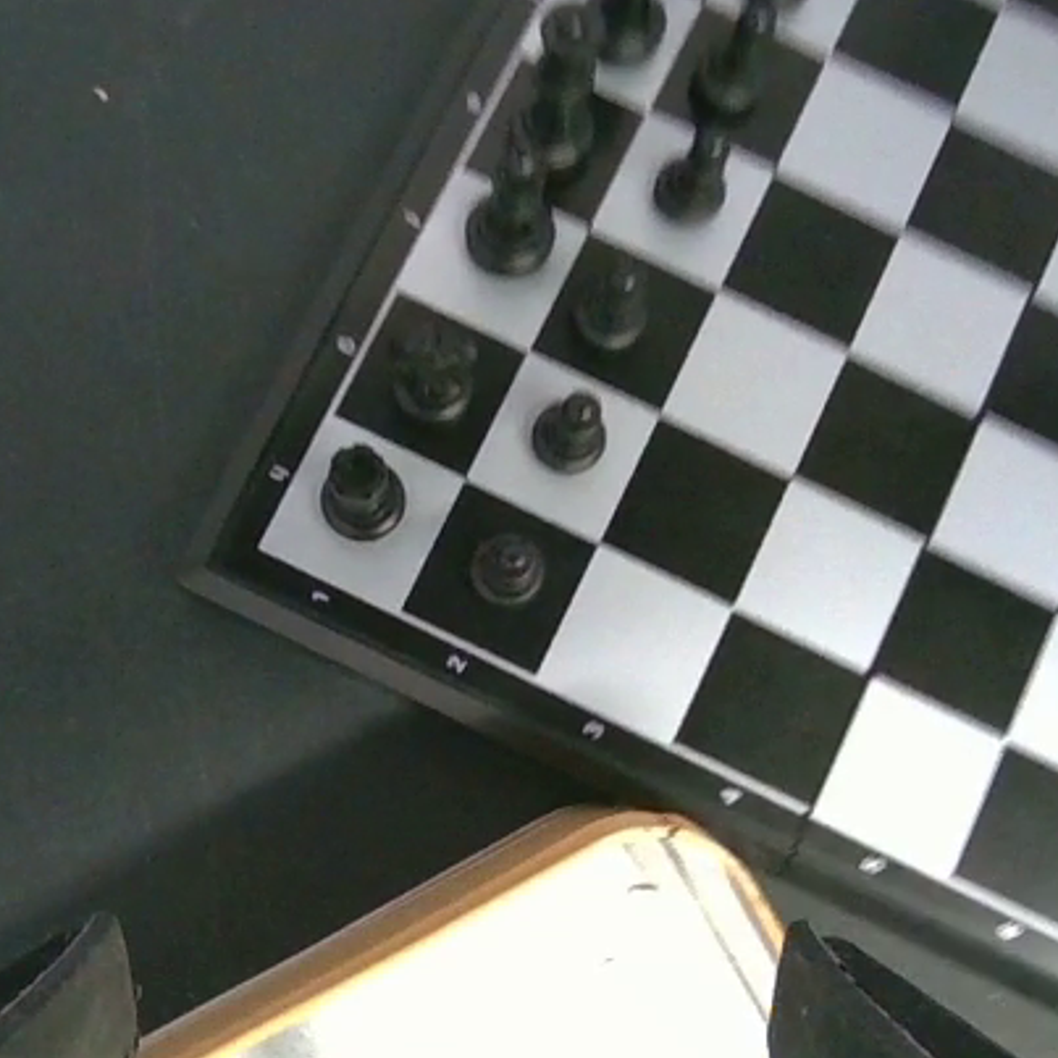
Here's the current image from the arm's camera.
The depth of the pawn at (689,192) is 22.2 centimetres.
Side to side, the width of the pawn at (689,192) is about 1.4 centimetres.
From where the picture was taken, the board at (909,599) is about 22.0 centimetres away.
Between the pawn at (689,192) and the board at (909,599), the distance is 10.0 centimetres.
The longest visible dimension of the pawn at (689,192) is 2.0 centimetres.
